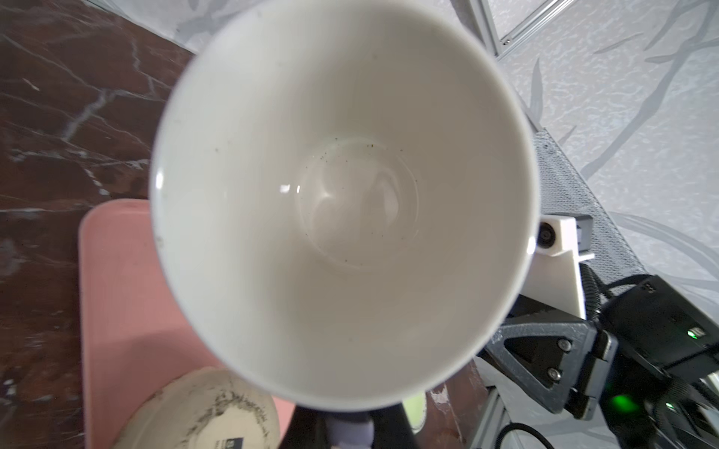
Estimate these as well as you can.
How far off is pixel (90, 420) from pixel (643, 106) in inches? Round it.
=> roughly 36 in
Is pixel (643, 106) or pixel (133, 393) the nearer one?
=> pixel (133, 393)
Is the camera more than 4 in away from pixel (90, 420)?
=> yes
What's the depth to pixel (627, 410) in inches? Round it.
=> roughly 9 in
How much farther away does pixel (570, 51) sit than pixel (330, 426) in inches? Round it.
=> roughly 21 in
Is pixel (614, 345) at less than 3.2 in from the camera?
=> no
